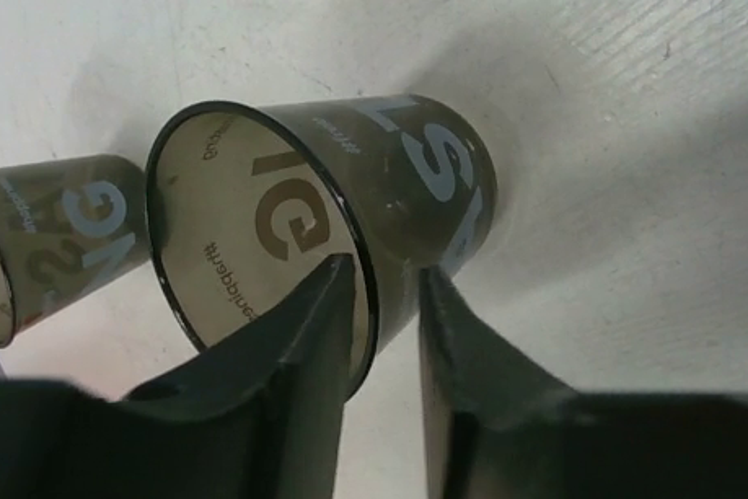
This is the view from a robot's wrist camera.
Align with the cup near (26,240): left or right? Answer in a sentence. From the hand's current position, the cup near (26,240) is to the left.
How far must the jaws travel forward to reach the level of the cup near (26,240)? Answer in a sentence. The gripper's remaining advance to be level with the cup near (26,240) is 8.1 cm.
